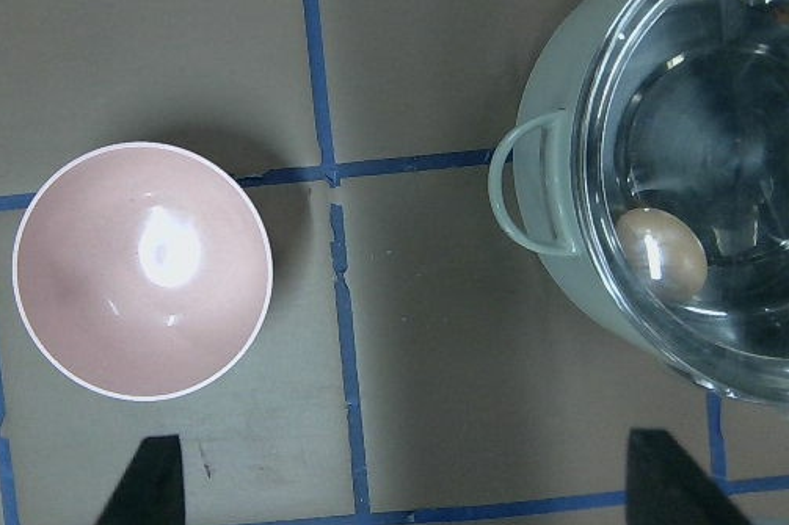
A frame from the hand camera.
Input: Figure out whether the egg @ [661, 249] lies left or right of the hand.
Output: Confirmed: right.
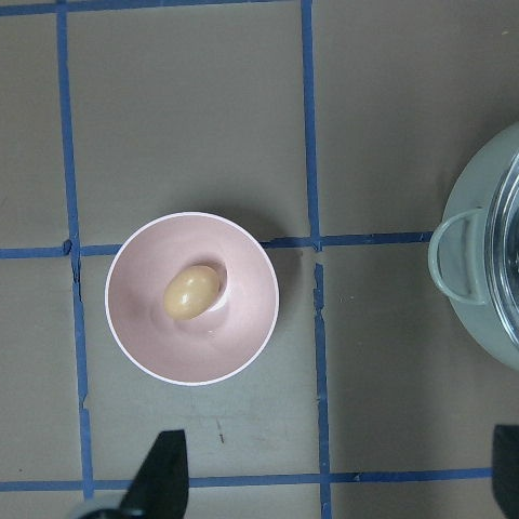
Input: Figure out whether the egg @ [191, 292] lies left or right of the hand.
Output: Confirmed: left.
